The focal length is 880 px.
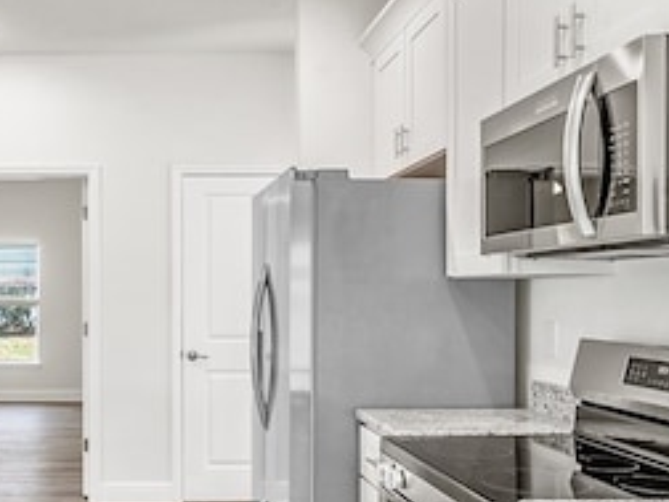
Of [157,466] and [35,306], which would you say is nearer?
[157,466]

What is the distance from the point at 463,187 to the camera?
299 centimetres

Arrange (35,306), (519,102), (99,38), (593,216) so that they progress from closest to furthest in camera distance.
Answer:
(593,216), (519,102), (99,38), (35,306)

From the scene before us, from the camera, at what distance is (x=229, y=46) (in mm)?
5306

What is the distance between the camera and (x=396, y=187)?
3215 mm

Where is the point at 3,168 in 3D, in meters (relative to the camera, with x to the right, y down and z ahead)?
(-2.03, -0.52, 5.17)

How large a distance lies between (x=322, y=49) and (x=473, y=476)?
2824 mm

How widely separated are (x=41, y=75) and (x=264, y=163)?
1.48 m

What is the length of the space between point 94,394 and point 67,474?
111 cm

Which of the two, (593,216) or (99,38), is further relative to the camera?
(99,38)

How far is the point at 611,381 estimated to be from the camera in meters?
2.46

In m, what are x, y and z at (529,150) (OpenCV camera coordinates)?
(0.46, -0.24, 2.36)

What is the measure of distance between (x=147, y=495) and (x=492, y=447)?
3289 millimetres

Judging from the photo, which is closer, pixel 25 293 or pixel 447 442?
pixel 447 442

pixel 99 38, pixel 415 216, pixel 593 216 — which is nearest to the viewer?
pixel 593 216

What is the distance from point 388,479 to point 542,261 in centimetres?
79

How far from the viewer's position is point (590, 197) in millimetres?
1999

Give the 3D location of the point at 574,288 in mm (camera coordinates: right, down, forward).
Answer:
(724, 125, 2949)

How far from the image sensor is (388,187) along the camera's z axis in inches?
126

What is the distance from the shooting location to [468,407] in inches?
125

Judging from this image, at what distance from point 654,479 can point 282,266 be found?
5.01 feet

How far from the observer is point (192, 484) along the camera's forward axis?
5.22 m

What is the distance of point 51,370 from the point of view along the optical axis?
10282 millimetres
